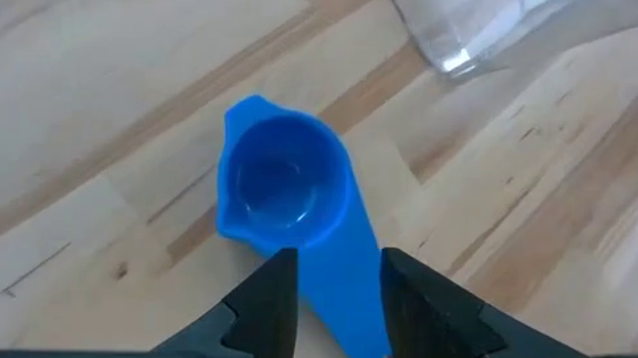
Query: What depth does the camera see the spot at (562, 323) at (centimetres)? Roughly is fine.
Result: Depth: 24 cm.
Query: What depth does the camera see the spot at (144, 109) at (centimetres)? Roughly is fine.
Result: Depth: 16 cm.
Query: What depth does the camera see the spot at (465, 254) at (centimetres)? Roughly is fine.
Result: Depth: 22 cm.
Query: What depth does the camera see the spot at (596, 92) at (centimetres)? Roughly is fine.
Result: Depth: 28 cm.
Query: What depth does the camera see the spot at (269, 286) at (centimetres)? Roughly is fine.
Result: Depth: 8 cm.
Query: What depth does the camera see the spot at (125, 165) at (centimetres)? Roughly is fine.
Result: Depth: 16 cm.
